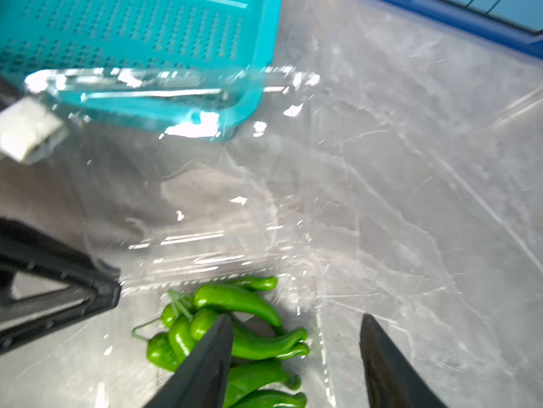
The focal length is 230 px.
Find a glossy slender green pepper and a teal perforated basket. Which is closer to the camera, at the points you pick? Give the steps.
Glossy slender green pepper: at (226, 298), depth ≈ 20.5 cm
Teal perforated basket: at (31, 29), depth ≈ 27.7 cm
Depths: 20.5 < 27.7
Closer to the camera: glossy slender green pepper
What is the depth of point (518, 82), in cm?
37.5
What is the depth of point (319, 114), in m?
0.308
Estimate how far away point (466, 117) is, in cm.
34.1
